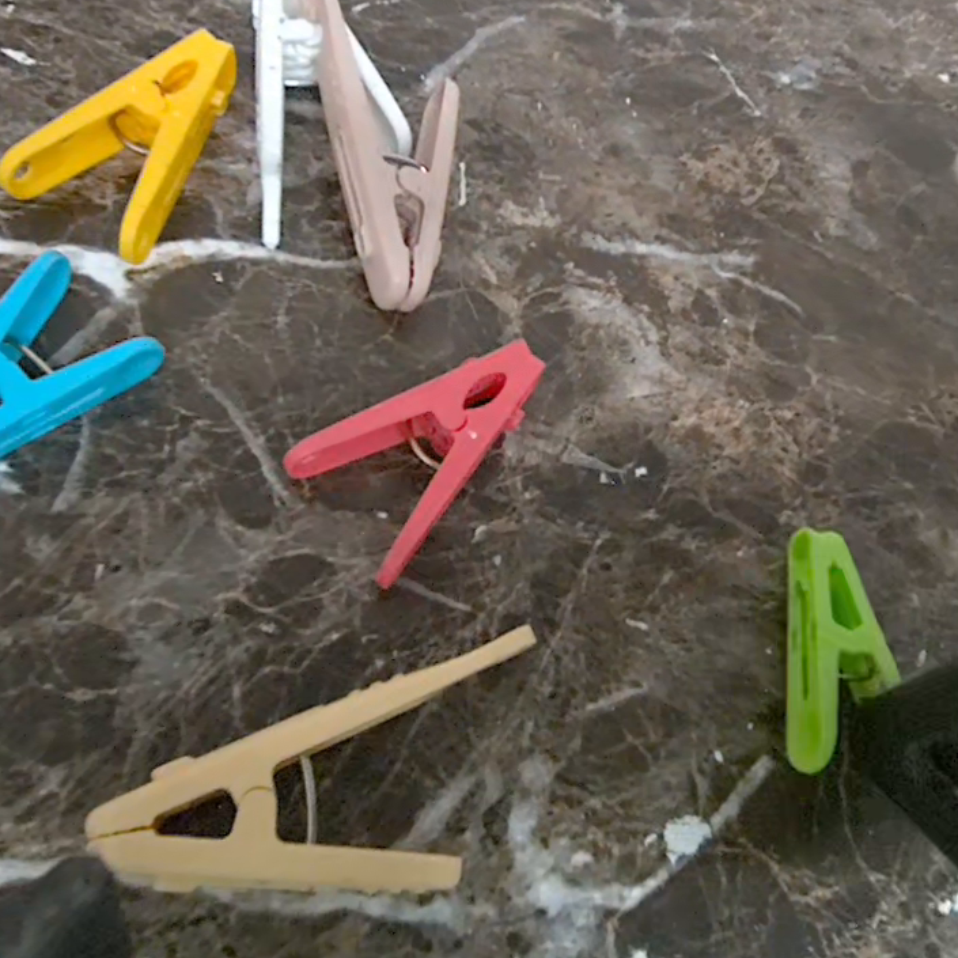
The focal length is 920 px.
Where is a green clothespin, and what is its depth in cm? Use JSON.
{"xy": [836, 642], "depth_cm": 19.0}
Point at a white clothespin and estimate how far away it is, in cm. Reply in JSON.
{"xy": [283, 36], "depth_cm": 21.4}
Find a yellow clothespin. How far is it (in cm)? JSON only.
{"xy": [156, 109], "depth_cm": 19.9}
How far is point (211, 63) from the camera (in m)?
0.21
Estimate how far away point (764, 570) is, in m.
0.20
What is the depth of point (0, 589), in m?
0.16
